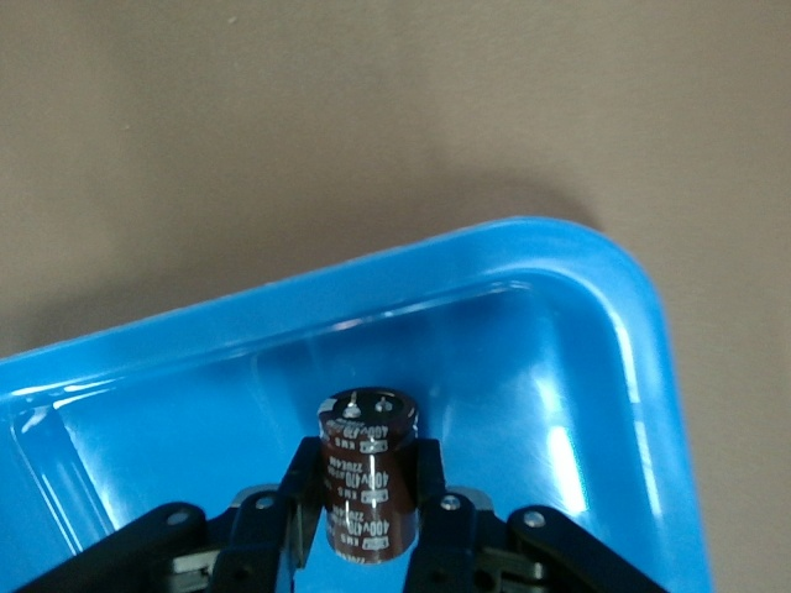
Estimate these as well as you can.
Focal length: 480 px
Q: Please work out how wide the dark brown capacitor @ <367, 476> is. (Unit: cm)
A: Approximately 2.6cm
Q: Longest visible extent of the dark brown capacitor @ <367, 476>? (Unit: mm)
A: Approximately 50mm
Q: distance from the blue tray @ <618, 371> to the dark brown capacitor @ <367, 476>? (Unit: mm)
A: Approximately 74mm
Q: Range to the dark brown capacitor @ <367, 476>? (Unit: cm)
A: Approximately 13.3cm
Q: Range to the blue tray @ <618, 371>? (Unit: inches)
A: Approximately 5.1in
